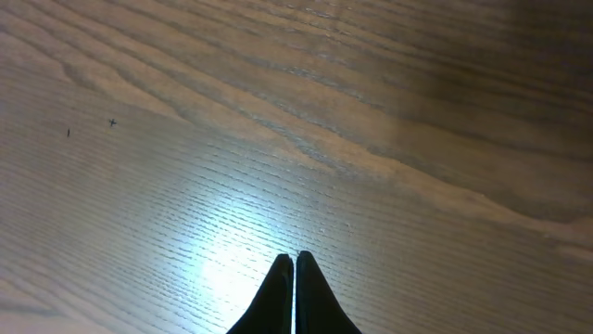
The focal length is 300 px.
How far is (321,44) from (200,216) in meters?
0.141

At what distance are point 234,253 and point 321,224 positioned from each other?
0.065 meters

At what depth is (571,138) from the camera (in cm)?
17.1

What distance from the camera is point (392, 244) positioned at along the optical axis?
0.193 metres

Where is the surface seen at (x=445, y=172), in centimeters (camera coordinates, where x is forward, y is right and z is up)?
(18.3, 9.3, -0.4)

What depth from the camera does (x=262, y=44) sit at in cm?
19.3

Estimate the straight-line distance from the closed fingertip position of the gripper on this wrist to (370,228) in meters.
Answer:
0.111

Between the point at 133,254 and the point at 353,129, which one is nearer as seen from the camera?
the point at 353,129

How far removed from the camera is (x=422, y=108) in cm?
18.2

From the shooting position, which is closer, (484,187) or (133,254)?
(484,187)

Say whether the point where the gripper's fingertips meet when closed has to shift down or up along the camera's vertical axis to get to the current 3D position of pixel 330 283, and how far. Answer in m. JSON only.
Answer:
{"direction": "down", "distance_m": 0.044}

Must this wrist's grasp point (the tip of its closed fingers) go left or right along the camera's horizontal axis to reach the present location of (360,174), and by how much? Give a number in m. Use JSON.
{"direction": "right", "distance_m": 0.043}

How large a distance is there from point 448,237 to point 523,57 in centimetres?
11.3

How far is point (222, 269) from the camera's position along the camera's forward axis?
21.4 cm

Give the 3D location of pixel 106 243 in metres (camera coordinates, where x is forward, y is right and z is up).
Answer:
(0.227, -0.143, -0.059)

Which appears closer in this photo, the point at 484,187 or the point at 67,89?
the point at 484,187

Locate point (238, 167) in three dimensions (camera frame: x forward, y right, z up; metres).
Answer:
(0.204, -0.037, -0.001)

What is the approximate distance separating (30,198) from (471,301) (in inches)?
12.94

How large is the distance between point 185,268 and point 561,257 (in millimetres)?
243

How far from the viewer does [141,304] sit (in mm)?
228

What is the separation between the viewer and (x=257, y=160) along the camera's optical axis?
202mm

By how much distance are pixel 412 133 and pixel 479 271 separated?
0.096 meters

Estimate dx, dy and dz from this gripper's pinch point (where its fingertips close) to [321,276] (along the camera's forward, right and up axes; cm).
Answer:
(-2.0, 0.7, 0.7)

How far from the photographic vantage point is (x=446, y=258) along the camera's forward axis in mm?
189

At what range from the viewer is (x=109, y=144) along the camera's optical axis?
0.218 m
